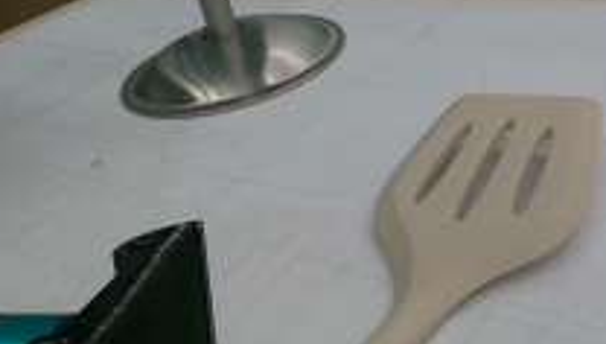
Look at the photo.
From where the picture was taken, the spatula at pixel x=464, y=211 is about 223 millimeters away.
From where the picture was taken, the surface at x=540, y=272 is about 200 millimeters away.
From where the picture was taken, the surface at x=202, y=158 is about 328 millimeters away.
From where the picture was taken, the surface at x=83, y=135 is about 389 millimeters away.
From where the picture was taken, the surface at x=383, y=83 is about 350 millimeters away.
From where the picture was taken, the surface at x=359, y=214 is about 254 millimeters away.
